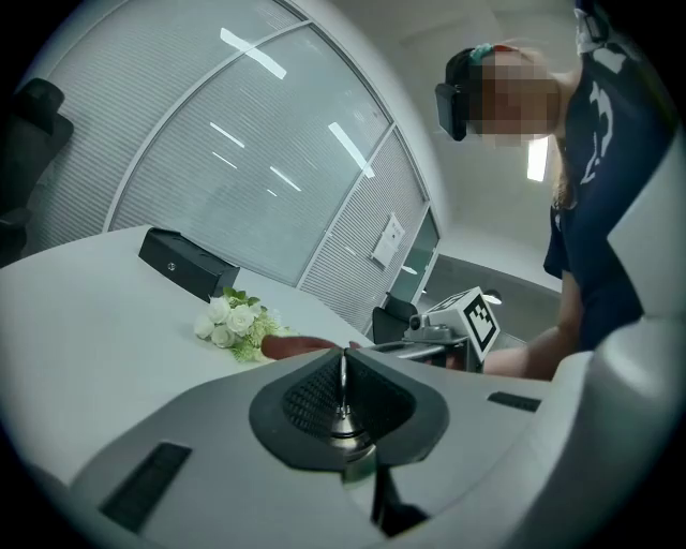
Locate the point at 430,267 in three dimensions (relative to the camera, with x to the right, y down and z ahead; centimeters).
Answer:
(146.2, -5.0, 247.6)

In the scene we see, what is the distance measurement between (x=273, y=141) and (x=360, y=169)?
0.649 m

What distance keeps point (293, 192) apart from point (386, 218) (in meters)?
0.905

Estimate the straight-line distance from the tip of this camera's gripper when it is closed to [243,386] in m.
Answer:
0.076

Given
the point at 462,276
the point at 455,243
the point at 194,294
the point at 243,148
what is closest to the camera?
the point at 194,294

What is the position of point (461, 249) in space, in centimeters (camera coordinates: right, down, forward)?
(201.6, -35.8, 235.7)

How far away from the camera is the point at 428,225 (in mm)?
2109

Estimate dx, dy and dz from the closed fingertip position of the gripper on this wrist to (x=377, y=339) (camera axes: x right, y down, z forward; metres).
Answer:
(0.209, 0.361, 0.808)

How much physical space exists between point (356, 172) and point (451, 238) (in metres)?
2.308

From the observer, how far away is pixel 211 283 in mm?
307

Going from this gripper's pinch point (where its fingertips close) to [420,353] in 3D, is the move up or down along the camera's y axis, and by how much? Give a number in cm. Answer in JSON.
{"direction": "down", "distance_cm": 2.3}

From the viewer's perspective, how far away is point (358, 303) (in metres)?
1.542

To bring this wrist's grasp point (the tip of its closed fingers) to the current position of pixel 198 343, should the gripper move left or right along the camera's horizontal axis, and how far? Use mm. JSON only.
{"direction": "left", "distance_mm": 233}

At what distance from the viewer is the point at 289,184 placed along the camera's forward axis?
2.700 ft

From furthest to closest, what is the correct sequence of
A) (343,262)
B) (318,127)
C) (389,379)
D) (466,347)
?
(343,262)
(318,127)
(466,347)
(389,379)

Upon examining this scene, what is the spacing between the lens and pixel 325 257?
3.722 ft

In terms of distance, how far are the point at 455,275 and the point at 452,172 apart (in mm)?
2104

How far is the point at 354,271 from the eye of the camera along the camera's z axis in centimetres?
136.9

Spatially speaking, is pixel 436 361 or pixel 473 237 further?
pixel 473 237

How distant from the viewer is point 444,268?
10.490 ft

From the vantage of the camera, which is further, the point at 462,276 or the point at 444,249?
the point at 462,276

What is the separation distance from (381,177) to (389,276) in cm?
101.4

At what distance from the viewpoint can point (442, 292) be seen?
3193mm

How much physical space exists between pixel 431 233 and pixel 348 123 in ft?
6.368

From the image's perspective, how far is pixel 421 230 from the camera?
2015 millimetres

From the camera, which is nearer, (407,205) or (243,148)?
(243,148)

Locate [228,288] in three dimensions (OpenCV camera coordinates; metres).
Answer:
(-0.249, 0.041, 0.314)
